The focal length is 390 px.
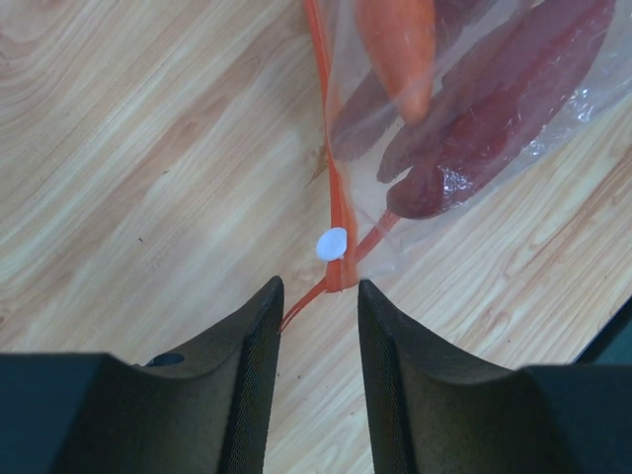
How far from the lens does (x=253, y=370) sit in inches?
3.34

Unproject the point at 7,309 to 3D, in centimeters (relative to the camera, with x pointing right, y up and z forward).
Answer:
(-16.4, -3.6, 19.9)

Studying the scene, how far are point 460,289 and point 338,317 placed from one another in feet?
0.247

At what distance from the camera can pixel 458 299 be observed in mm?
230

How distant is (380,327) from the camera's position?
0.317 ft

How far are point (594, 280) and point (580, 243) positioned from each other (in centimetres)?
2.7

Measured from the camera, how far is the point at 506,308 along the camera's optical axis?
23.4cm

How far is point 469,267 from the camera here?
9.02 inches

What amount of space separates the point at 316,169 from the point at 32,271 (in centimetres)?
15.9

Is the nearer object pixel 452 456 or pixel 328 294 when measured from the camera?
pixel 452 456

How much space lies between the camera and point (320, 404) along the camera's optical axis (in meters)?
0.224

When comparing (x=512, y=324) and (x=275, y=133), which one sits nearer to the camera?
(x=275, y=133)

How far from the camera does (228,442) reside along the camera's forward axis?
0.065 metres

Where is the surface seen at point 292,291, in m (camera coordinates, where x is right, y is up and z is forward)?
(-0.017, -0.029, 0.217)

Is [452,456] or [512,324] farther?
[512,324]

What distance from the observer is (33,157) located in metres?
0.195

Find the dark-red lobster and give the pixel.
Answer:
(494,109)

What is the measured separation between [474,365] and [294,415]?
17.5 cm

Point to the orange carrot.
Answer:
[400, 49]
